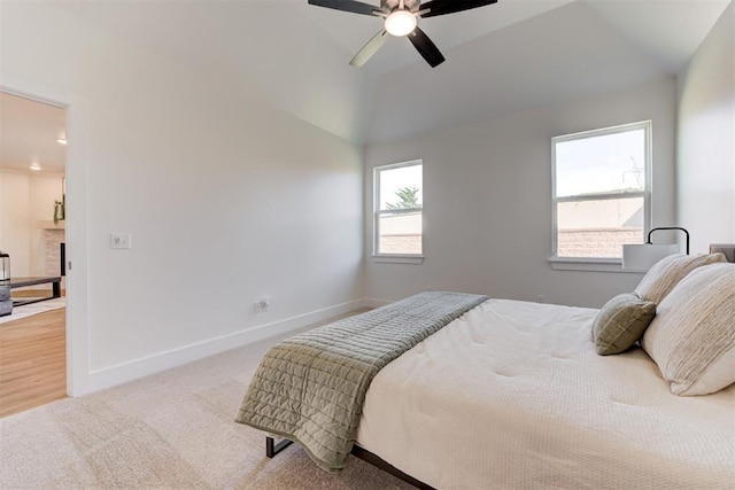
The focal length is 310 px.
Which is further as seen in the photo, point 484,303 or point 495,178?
point 495,178

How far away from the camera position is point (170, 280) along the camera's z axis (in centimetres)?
272

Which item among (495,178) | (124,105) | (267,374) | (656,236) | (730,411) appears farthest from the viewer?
(495,178)

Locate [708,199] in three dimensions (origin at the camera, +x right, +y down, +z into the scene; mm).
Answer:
(2499, -337, 2309)

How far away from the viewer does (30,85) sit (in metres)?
1.99

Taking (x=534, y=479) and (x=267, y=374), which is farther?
(x=267, y=374)

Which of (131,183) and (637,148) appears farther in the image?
(637,148)

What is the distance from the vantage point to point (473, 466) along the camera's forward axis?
100 cm

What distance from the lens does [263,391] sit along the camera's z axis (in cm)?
150

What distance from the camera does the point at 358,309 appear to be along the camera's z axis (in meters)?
4.91

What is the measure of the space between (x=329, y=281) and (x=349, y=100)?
2.42 metres

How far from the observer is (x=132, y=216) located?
8.16 ft

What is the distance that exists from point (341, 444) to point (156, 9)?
122 inches

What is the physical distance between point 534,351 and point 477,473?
2.11 ft

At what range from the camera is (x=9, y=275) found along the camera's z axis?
5.98 m

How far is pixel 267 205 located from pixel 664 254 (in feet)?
11.7

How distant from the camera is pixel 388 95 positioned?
4145mm

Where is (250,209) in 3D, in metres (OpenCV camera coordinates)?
(-1.25, -0.38, 3.36)

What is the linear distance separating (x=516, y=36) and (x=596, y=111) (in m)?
1.21

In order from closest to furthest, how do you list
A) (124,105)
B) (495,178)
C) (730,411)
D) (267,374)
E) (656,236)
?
(730,411), (267,374), (124,105), (656,236), (495,178)

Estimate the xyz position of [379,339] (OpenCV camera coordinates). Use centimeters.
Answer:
(6, 47, 157)

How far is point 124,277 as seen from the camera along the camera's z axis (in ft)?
8.02

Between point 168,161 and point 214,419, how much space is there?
209 cm
